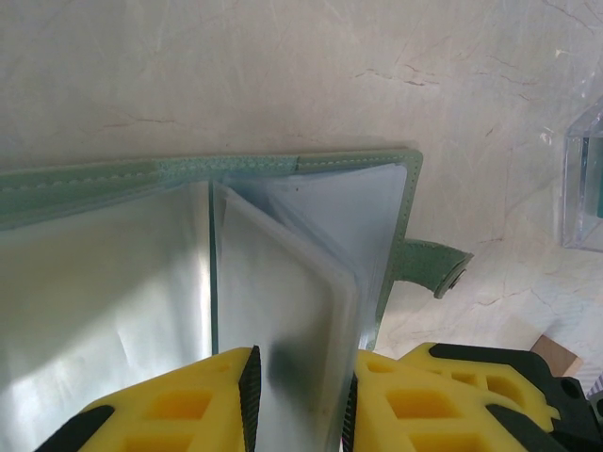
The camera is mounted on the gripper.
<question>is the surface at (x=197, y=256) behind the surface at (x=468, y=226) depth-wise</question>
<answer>No</answer>
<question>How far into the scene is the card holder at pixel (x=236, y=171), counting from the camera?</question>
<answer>0.113 meters.</answer>
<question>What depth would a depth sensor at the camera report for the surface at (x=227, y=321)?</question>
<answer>About 0.121 meters.</answer>
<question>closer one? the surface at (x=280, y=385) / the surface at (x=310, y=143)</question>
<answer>Closer: the surface at (x=280, y=385)</answer>
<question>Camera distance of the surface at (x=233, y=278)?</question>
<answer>It's about 0.112 meters away.</answer>
